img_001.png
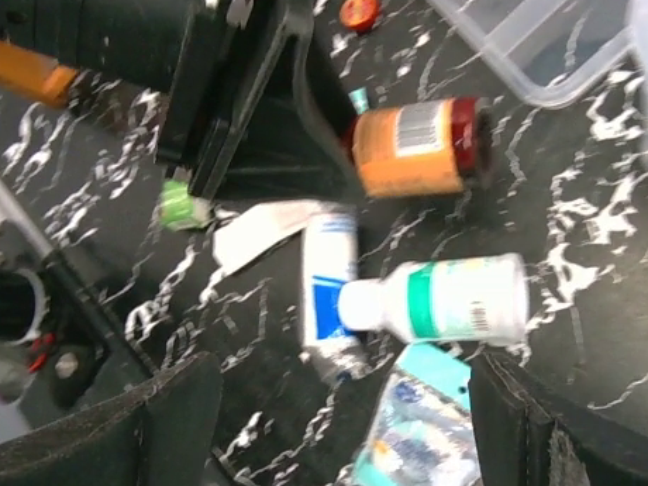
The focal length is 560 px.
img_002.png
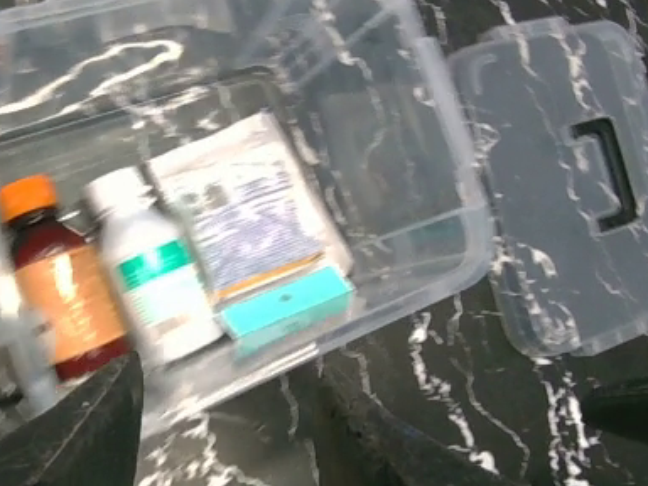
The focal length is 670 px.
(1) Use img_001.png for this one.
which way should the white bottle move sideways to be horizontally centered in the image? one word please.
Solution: Left
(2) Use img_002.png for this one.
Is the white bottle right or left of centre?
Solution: Left
